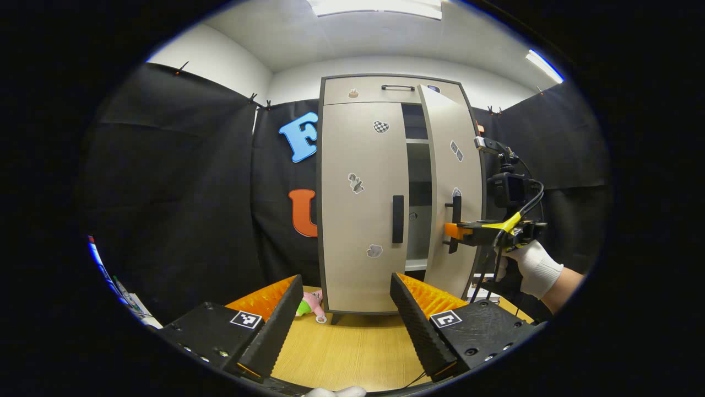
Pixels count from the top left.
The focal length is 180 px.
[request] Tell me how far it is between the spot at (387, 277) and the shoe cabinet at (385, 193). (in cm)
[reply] 30.4
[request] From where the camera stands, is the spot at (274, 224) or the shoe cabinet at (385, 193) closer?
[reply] shoe cabinet at (385, 193)
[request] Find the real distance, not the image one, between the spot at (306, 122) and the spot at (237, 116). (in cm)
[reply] 46.6
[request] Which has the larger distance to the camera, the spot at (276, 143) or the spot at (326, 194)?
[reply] spot at (276, 143)
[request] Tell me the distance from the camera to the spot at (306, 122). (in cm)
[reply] 103.3
